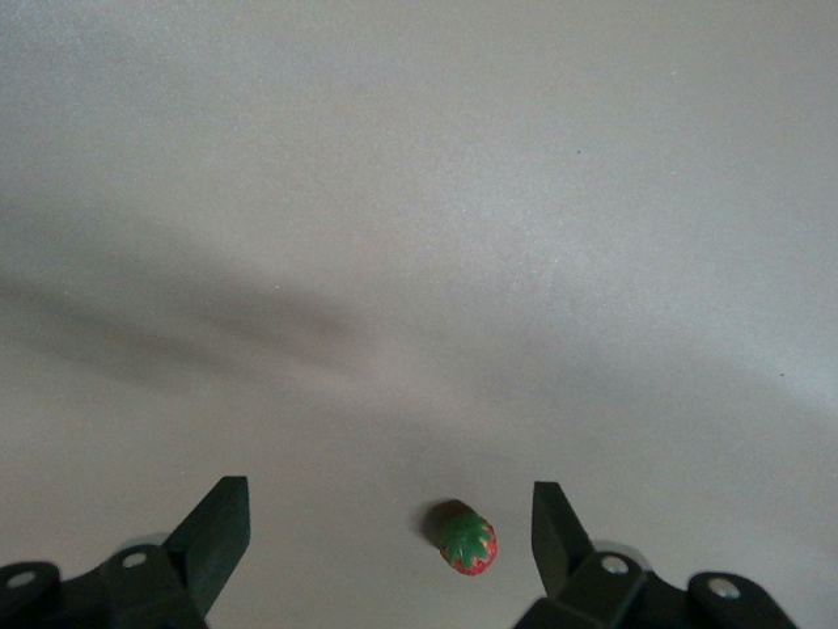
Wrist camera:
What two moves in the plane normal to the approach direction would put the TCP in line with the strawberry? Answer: Right 3.4 cm; down 5.8 cm.
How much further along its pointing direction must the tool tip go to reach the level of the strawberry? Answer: 8.6 cm.
